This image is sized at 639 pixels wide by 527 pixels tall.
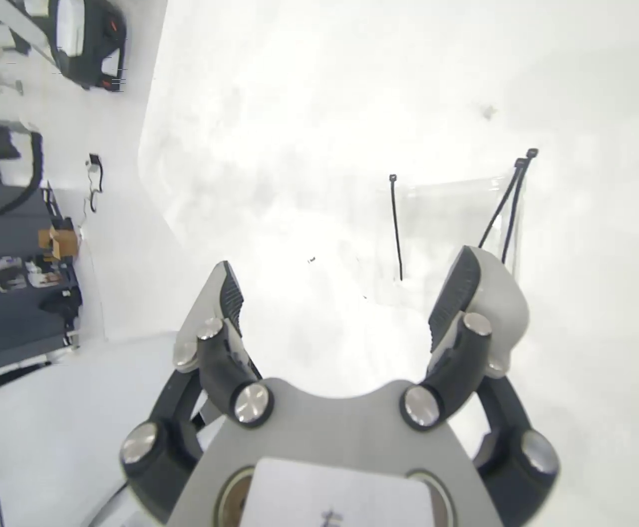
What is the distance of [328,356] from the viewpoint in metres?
0.266

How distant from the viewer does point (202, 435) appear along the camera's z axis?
0.368 meters

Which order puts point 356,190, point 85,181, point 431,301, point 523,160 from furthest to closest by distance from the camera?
point 85,181, point 356,190, point 431,301, point 523,160

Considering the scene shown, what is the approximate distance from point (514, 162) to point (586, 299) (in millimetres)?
103

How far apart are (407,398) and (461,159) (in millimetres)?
180

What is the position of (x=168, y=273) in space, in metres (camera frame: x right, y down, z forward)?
(-1.568, 0.251, 2.051)

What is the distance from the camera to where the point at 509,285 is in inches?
3.12

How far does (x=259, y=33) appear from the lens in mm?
267

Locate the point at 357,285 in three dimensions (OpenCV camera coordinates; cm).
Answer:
(2.0, 4.1, 23.6)

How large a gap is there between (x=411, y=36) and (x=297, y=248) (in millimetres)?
227

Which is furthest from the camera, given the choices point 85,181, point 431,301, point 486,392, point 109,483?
point 85,181

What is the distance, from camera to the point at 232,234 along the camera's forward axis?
339 millimetres

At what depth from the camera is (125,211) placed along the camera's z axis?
7.841ft

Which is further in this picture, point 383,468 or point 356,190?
point 356,190

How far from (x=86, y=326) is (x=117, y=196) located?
8.746 ft

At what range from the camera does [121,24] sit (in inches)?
72.39

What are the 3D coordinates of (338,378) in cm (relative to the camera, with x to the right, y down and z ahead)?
(-0.1, 15.6, 26.1)

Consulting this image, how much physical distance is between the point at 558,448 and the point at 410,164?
245 millimetres

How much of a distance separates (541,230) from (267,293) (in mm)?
298

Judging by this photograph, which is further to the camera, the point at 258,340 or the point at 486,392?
the point at 258,340

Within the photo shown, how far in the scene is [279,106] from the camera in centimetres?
26.3

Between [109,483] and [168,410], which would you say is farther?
[109,483]

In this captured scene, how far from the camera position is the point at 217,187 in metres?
0.343
